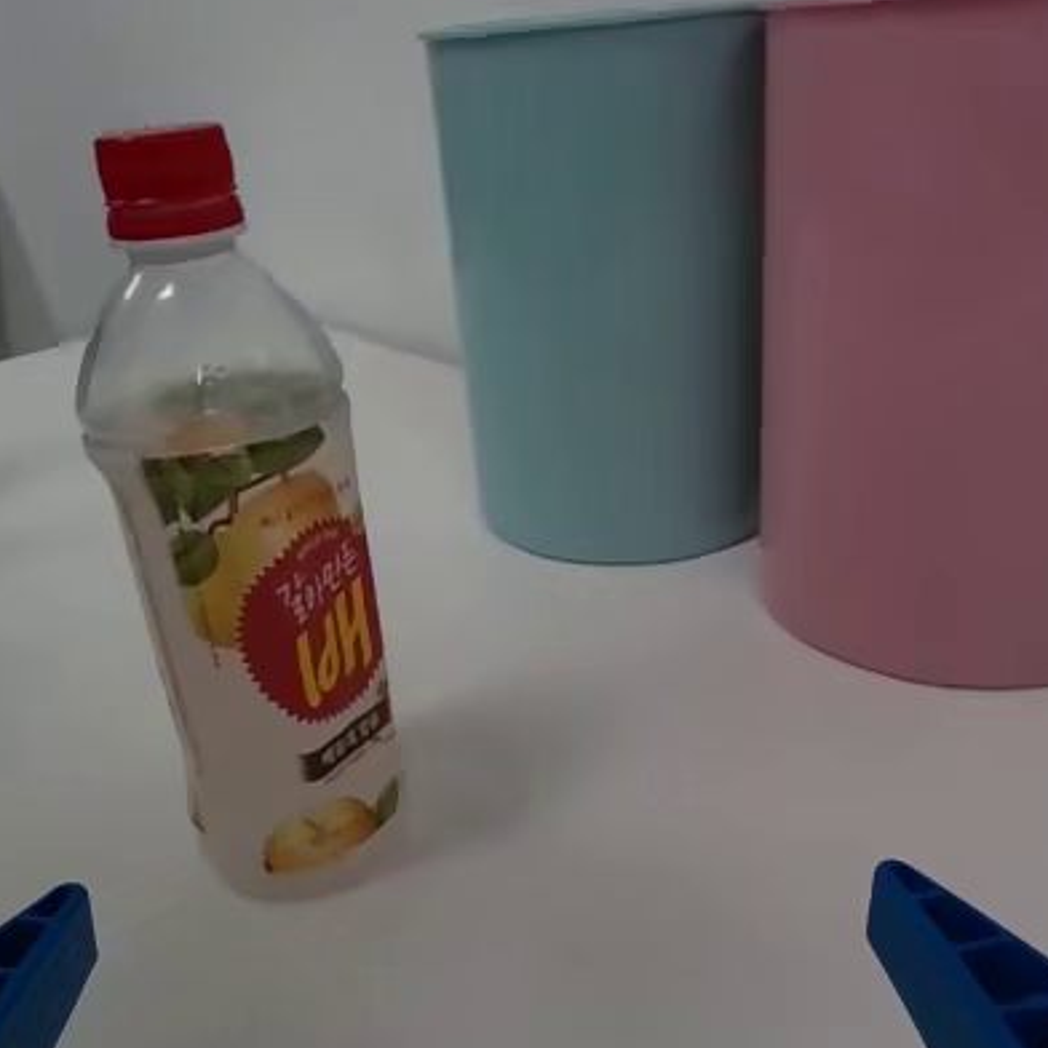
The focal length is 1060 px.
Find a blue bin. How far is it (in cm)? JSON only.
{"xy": [605, 220], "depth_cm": 41.0}
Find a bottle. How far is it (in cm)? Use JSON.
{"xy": [225, 447], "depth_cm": 25.0}
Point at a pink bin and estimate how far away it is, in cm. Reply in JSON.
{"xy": [947, 388], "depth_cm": 33.4}
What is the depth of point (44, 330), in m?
1.599
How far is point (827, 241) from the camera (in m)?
0.342
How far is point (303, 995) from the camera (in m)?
0.284
